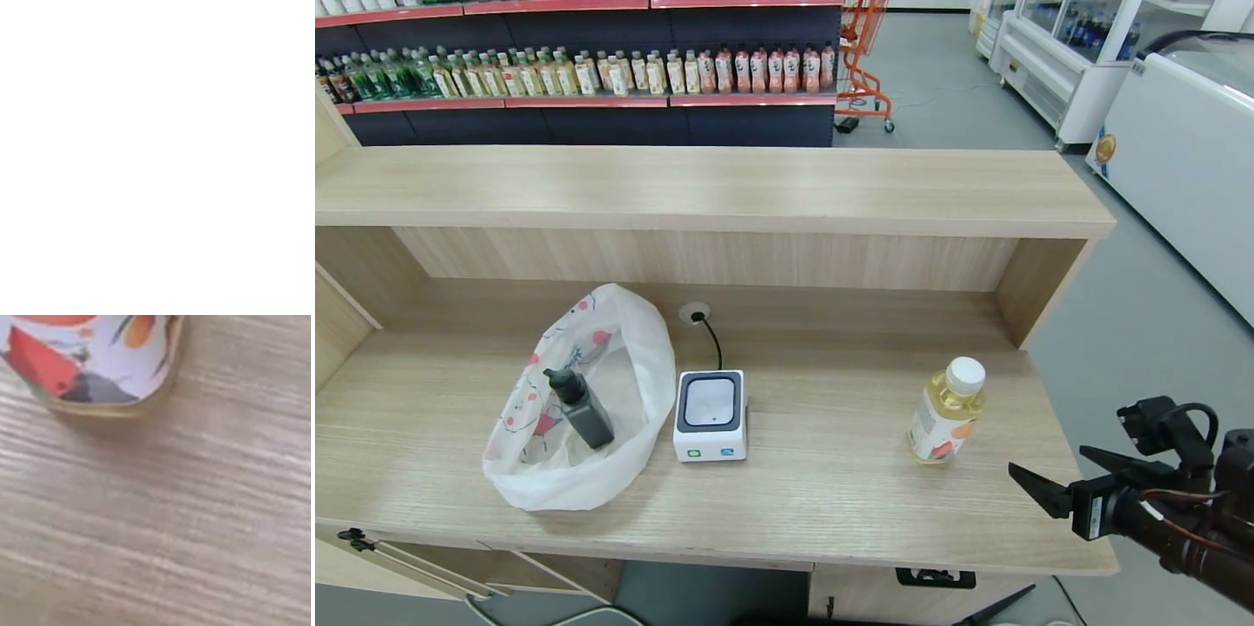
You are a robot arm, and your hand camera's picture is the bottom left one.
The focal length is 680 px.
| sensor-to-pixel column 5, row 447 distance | 26.8 centimetres. |
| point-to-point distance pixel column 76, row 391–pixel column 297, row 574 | 10.1 centimetres. |
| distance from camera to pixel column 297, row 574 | 24.0 centimetres. |
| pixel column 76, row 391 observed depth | 24.0 centimetres. |
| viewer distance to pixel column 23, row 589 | 25.1 centimetres. |
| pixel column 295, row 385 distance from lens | 26.2 centimetres. |
